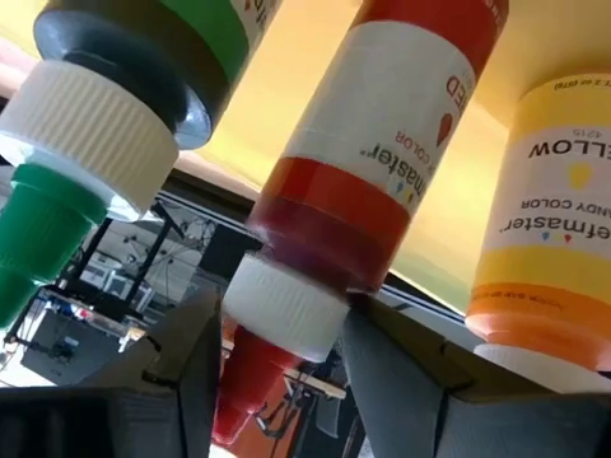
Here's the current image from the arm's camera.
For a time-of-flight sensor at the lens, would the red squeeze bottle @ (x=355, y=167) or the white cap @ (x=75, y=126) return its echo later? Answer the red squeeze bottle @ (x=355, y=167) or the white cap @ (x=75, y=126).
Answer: The red squeeze bottle
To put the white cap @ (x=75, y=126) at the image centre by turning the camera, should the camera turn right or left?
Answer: Left
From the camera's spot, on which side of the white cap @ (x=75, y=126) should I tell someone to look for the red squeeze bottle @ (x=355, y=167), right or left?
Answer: Right
